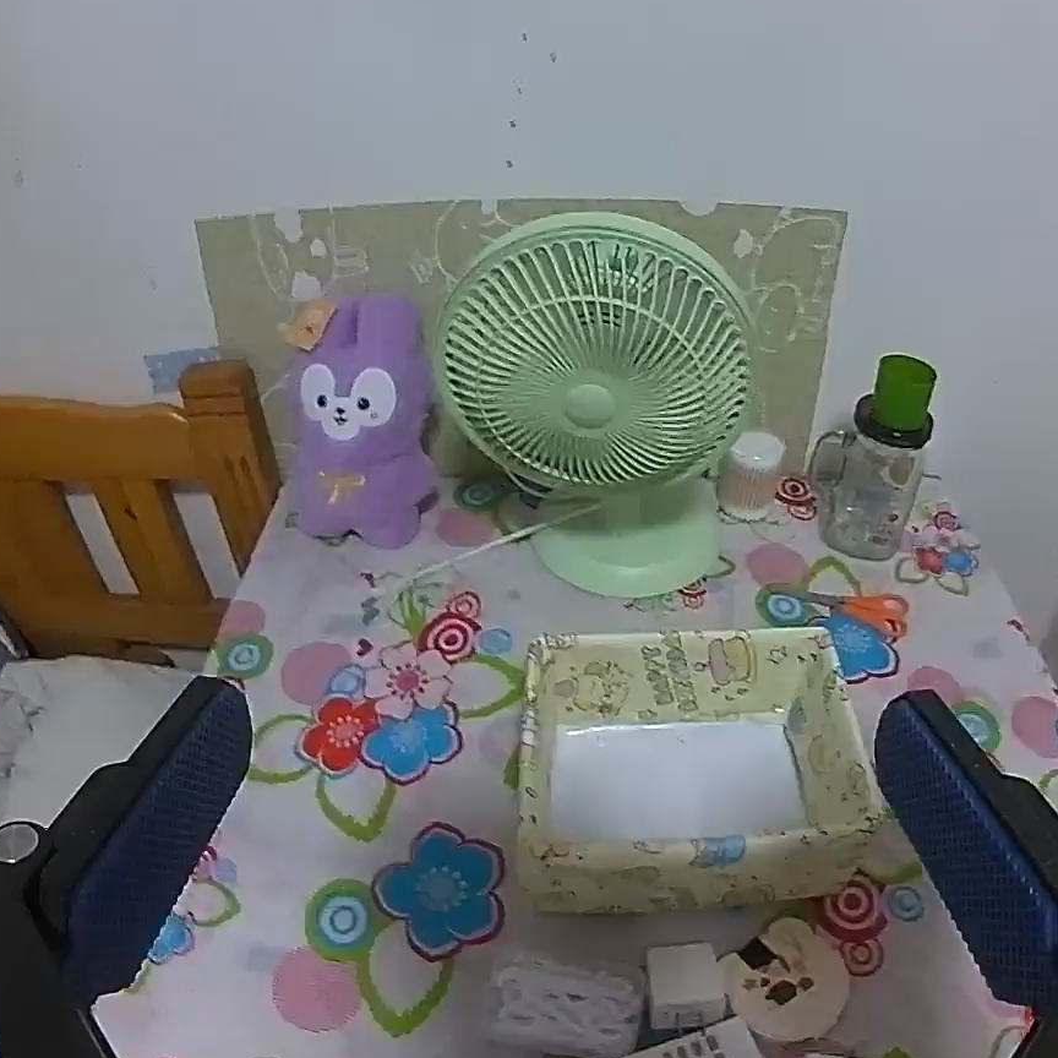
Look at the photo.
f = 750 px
Looking at the picture, what's the actual width of the green desk fan at x=594, y=338? Use cm. Tell me briefly.
Answer: About 21.6 centimetres, judging by the image.
depth of the green desk fan at x=594, y=338
Use cm. Tell me briefly.
Answer: 45.8 centimetres.
The small cup at x=750, y=470 — depth? Use cm. Tell me briefly.
Answer: Roughly 69.7 centimetres from the viewpoint.
Can you measure the green desk fan at x=594, y=338 to the small cup at x=750, y=470? Use cm. Tell me briefly.
Answer: I'd say 29.8 centimetres.
